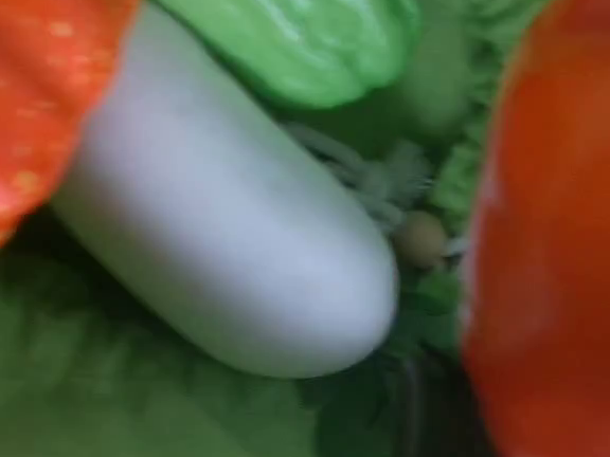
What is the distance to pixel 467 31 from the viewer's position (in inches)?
10.61

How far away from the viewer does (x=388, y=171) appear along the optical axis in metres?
0.279

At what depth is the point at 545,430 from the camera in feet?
0.337

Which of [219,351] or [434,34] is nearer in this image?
[219,351]

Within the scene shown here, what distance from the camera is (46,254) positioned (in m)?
0.236

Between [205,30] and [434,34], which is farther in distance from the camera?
[434,34]

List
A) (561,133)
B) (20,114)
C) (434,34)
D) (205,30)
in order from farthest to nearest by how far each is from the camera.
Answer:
(434,34) → (205,30) → (20,114) → (561,133)

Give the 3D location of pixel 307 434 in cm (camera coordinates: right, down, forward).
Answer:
(0.1, 5.0, 23.7)

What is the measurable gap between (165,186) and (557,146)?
0.120 metres

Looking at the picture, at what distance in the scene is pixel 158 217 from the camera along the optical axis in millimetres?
203

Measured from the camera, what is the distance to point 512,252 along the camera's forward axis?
9.9 cm

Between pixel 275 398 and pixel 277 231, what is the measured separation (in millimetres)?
51

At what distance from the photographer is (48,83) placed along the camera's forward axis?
139 mm

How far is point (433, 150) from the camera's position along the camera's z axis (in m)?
0.287

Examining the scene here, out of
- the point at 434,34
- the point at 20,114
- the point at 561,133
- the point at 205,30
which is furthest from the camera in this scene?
the point at 434,34

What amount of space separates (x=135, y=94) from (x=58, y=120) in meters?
0.055

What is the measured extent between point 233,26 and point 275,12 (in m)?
0.010

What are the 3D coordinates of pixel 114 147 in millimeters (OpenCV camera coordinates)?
(-39, -17, 195)

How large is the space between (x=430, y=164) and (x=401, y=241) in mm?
26

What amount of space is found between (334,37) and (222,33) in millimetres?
27

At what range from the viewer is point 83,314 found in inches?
9.06

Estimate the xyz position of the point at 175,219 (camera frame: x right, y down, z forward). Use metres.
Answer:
(-0.028, -0.002, 0.204)
